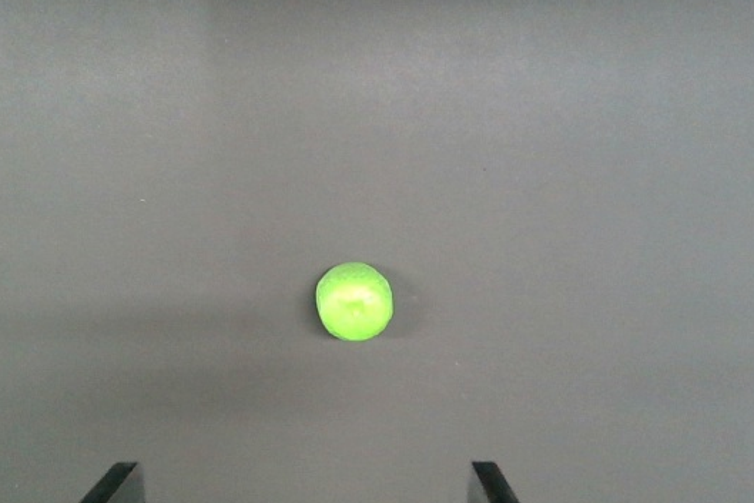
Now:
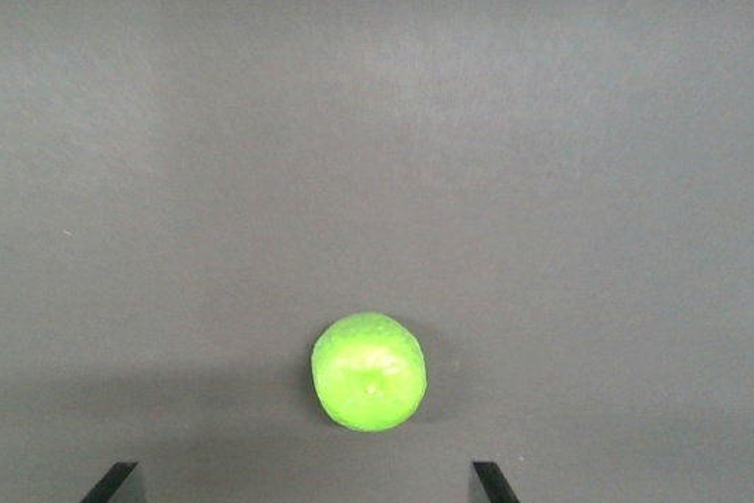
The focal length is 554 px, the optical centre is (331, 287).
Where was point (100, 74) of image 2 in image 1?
[166, 86]
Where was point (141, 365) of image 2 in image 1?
[194, 295]
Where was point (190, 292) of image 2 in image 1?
[230, 244]
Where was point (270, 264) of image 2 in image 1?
[287, 226]
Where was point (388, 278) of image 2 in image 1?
[369, 238]
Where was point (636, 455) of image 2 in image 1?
[535, 362]
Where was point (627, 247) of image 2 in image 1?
[536, 220]
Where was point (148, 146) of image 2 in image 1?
[201, 139]
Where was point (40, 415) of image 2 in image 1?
[122, 328]
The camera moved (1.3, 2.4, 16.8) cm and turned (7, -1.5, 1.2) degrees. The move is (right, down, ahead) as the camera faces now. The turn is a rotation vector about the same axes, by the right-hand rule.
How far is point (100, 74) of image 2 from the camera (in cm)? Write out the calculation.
In image 1: (166, 86)
Lens distortion: small
Corrected for the turn = (166, 86) rotated by (-7, 1.5, -1.2) degrees = (184, 164)
Disparity in y = 164 - 74 = 90 px
Pixels from centre = 164 - 287 = -123 px
Depth = (focal length * move down - pixels from centre * move ahead) / disparity = (554 * 2.4 - (-123) * 16.8) / 90 = (1329.6 - (-2066.4)) / 90 = 3396 / 90 = 37.7 cm
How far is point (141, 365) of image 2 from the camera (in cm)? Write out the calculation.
In image 1: (194, 295)
Lens distortion: small
Corrected for the turn = (194, 295) rotated by (-7, 1.5, -1.2) degrees = (209, 366)
Disparity in x = 209 - 141 = 68 px
Pixels from centre = 209 - 331 = -122 px
Depth = (focal length * move right - pixels from centre * move ahead) / disparity = (554 * 1.3 - (-122) * 16.8) / 68 = (720.2 - (-2049.6)) / 68 = 2769.8 / 68 = 40.7 cm
